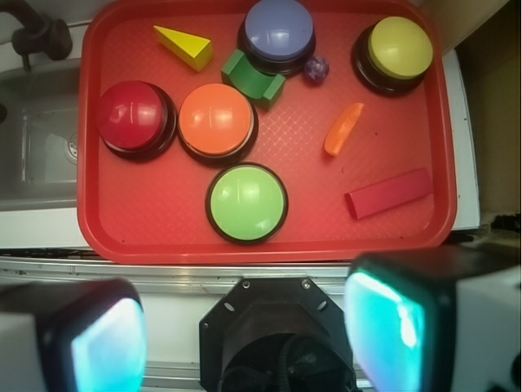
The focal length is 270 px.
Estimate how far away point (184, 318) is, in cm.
28.3
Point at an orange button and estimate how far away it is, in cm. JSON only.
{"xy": [216, 120], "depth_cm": 26.4}
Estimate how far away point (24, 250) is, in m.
0.290
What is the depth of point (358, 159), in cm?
29.8
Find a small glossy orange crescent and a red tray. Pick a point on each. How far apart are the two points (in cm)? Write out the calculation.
Small glossy orange crescent: at (342, 127), depth ≈ 27.7 cm
Red tray: at (164, 237), depth ≈ 29.1 cm
Gap in the image plane ≈ 22.2 cm
Depth gap = 29.1 − 27.7 = 1.4 cm
Total distance = √(gap in the image plane² + depth gap²) = √(22.2² + 1.4²) = 22.2 cm
